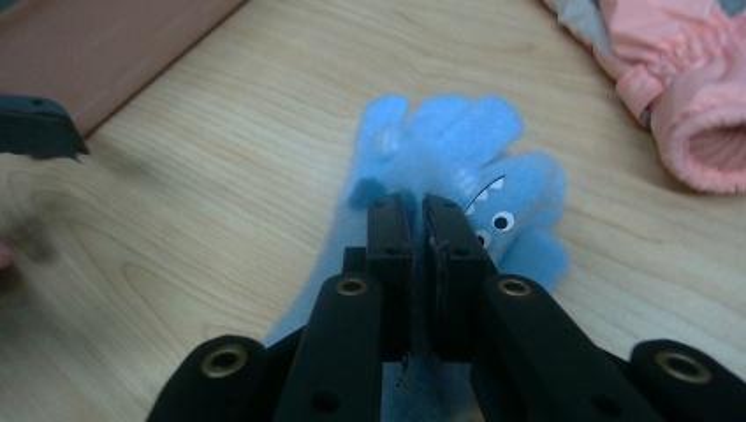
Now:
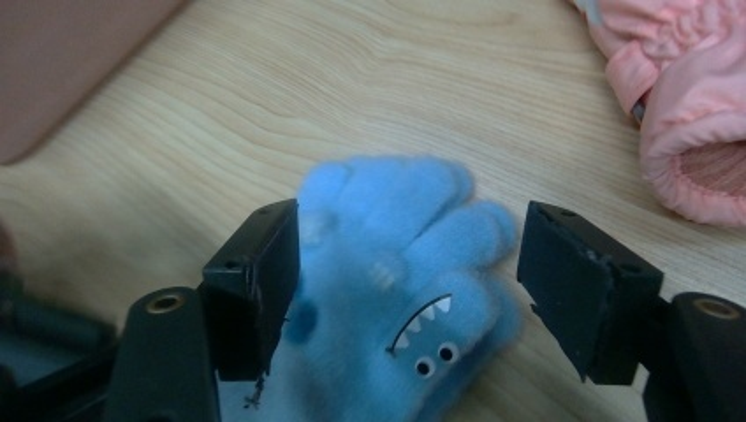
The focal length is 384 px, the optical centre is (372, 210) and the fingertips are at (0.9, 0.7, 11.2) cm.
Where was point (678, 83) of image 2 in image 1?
[687, 88]
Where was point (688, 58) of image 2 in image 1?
[689, 73]
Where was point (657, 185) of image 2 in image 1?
[675, 160]
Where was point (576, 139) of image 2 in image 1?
[596, 138]
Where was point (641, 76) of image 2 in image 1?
[648, 88]
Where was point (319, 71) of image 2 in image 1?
[370, 81]
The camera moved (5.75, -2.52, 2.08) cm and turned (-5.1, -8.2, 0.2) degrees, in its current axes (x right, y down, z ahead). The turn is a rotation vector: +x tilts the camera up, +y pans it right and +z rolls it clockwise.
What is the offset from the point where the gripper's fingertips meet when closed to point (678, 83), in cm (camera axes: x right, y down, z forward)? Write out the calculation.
In image 1: (687, 88)
Lens distortion: small
Corrected for the turn = (687, 88) rotated by (5.1, 8.2, -0.2) degrees = (806, 26)
Shift in x = 806 − 678 = 128 px
Pixels from centre = 806 − 372 = 434 px
Depth = (focal length × move right − pixels from centre × move ahead) ÷ shift = (384 × 5.75 − 434 × 2.08) ÷ 128 = (2208 − 902.72) ÷ 128 = 1305.28 ÷ 128 = 10.2 cm
Right of the camera = (x − centre x) × depth ÷ focal length = (678 − 372) × 10.2 ÷ 384 = 8.1 cm
Down from the camera = (y − centre y) × depth ÷ focal length = (83 − 210) × 10.2 ÷ 384 = -3.4 cm
From the fingertips = (right, down, depth) − fingertips = (8.1, -3.4, 10.2) − (0.9, 0.7, 11.2) = (7.2, -4.1, -1.0) cm
Would closing now pinch that exact spot? no
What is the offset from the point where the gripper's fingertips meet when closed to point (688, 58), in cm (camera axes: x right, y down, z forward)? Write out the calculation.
In image 1: (689, 73)
Lens distortion: small
Corrected for the turn = (689, 73) rotated by (5.1, 8.2, -0.2) degrees = (811, 7)
Shift in x = 811 − 688 = 123 px
Pixels from centre = 811 − 372 = 439 px
Depth = (focal length × move right − pixels from centre × move ahead) ÷ shift = (384 × 5.75 − 439 × 2.08) ÷ 123 = (2208 − 913.12) ÷ 123 = 1294.88 ÷ 123 = 10.5 cm
Right of the camera = (x − centre x) × depth ÷ focal length = (688 − 372) × 10.5 ÷ 384 = 8.6 cm
Down from the camera = (y − centre y) × depth ÷ focal length = (58 − 210) × 10.5 ÷ 384 = -4.2 cm
From the fingertips = (right, down, depth) − fingertips = (8.6, -4.2, 10.5) − (0.9, 0.7, 11.2) = (7.7, -4.9, -0.7) cm
Would closing now pinch that exact spot? no
